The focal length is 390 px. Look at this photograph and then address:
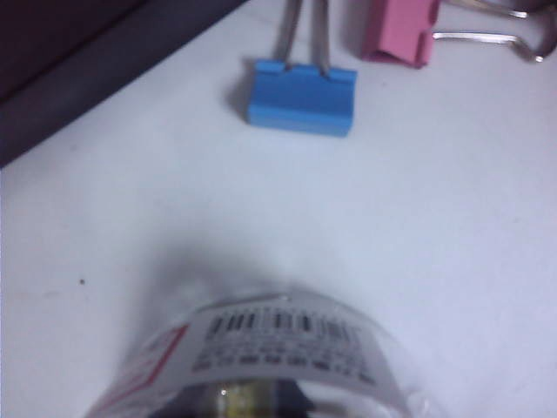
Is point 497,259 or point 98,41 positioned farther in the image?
point 497,259

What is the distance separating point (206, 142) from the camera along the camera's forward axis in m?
0.102

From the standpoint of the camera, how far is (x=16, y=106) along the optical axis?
0.285 ft

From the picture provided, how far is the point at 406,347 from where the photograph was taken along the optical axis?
0.109 metres

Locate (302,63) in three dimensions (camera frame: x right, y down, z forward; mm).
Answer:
(4, -36, 96)

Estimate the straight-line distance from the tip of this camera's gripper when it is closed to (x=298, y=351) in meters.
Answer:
0.022

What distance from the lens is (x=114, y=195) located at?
0.103 meters

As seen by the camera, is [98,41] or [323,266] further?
[323,266]

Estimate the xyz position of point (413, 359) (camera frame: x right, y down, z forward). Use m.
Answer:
(0.035, 0.041, 0.109)

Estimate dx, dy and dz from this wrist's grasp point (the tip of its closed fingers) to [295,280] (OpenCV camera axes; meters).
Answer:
(0.012, -0.019, 0.012)

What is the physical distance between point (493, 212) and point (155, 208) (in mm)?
89

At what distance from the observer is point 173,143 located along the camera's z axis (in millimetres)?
102

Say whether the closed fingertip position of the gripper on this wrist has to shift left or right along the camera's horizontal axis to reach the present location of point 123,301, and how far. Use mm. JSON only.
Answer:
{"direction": "left", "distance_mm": 34}

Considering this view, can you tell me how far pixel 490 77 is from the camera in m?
0.100

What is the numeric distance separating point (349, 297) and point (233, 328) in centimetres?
3.5

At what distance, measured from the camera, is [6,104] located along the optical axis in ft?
0.280

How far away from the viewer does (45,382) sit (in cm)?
10.9

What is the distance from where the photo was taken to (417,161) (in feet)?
0.338

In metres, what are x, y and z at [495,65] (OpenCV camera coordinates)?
(0.053, -0.036, 0.100)

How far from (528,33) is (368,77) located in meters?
0.041

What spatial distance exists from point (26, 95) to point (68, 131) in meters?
0.016

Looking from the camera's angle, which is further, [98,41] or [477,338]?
[477,338]

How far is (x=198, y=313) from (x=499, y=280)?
8.1cm

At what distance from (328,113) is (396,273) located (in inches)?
1.83
